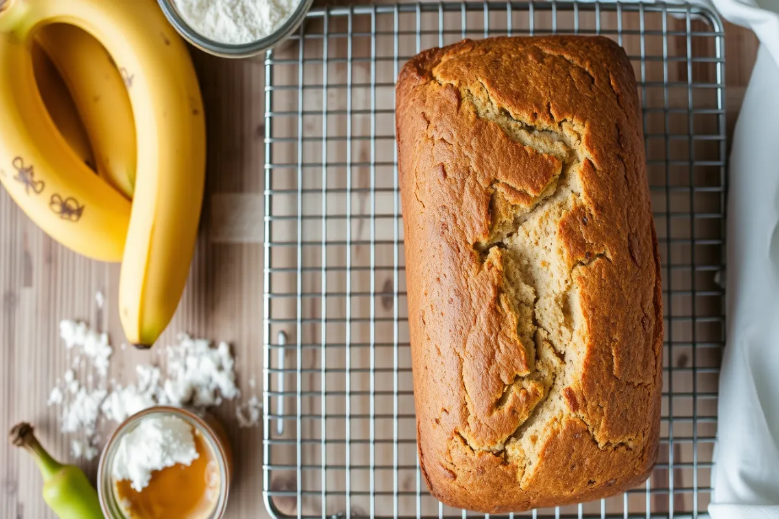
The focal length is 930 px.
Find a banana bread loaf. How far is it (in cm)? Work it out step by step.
Location: (529, 270)
Opposite edges: (517, 40), (544, 503)
Apparent size = √((544 − 517)² + (503 − 40)²) = 464 px
Real size ≈ 22.5 cm
Distance from the camera = focal length × real size ÷ apparent size = 930 × 22.5 ÷ 464 = 45.1 cm
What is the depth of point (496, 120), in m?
0.452
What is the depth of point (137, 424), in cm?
52.2
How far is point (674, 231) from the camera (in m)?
0.544
